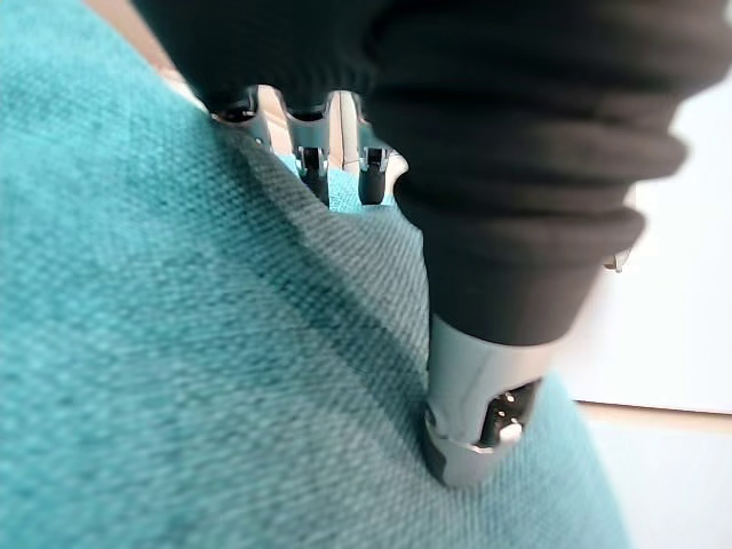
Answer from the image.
Estimate depth: pixel (527, 347). Tell me briefly. -> 65 millimeters or so.
Which one is deeper in the image, pixel (310, 121) or pixel (151, 447)? Answer in a sentence. -> That would be pixel (310, 121).
How far from the camera would you say pixel (586, 127) is? Tell me briefly. -> Depth: 49 millimeters.
I'd like the distance from the camera to pixel (383, 444). Tell me briefly. -> About 93 millimeters from the camera.
What is the Euclidean distance between pixel (383, 444) and pixel (586, 127)? Tell me briefly. -> Around 83 millimeters, point to point.
How far are pixel (151, 447) and pixel (527, 347) from each other? Tell me briefly. -> Around 81 millimeters.
Which is the far one, pixel (159, 462) or pixel (408, 272)? Answer in a sentence. -> Pixel (408, 272) is more distant.
